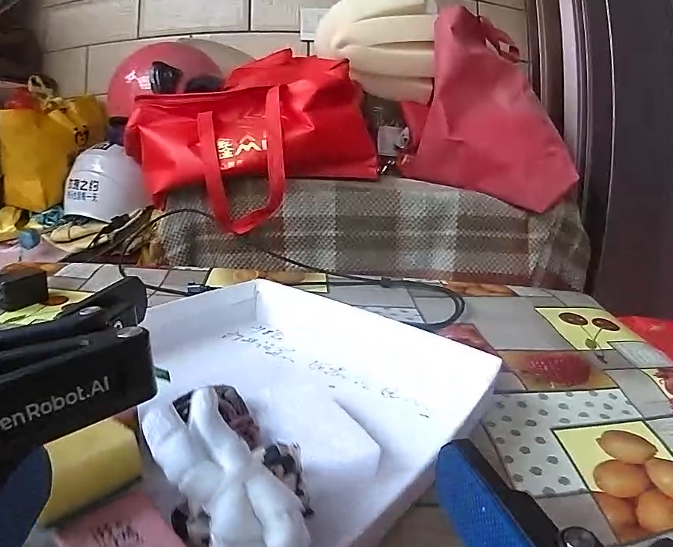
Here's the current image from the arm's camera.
| real distance the point at column 34, row 235 to the point at column 493, row 323 | 773 millimetres |
| range the point at column 259, row 177 to the point at column 1, row 516 | 667 millimetres |
| true distance the point at column 24, row 102 to the point at column 294, row 226 | 604 millimetres |
| distance from camera to the point at column 24, row 102 | 720 millimetres |
| camera-to-point at column 259, row 177 distance | 700 millimetres |
| the point at column 1, row 516 or the point at column 294, row 226 in front | the point at column 1, row 516 |
